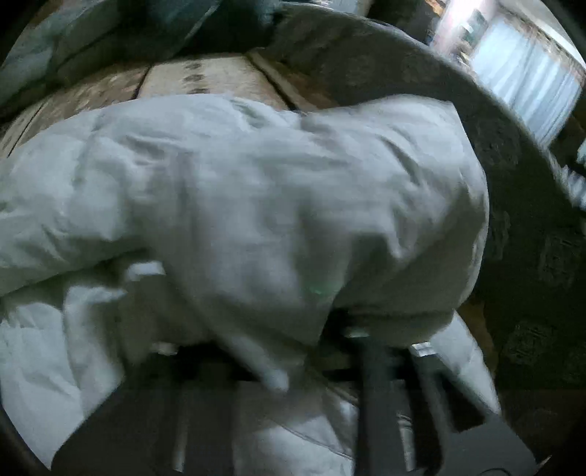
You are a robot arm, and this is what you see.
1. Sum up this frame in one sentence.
A puffy light grey garment, likely a padded jacket, is bunched up close to the camera, with dark blurry gripper parts along the bottom edge.
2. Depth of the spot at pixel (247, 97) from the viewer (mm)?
358 millimeters
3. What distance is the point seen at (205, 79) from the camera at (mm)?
391 millimeters
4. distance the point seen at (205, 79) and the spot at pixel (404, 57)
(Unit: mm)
408 millimeters
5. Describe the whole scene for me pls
A crumpled, light grey padded garment fills most of the view, with part of it raised in a fold toward the camera. Behind it are a tan patterned surface and dark fabric with a faint square pattern on the right, plus what looks like a pale curtain in the top right corner. Dark, blurred gripper parts show at the bottom.
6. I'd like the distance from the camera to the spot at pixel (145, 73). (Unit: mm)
381 millimeters
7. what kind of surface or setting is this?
Looks like patterned upholstery, maybe a sofa, indoors
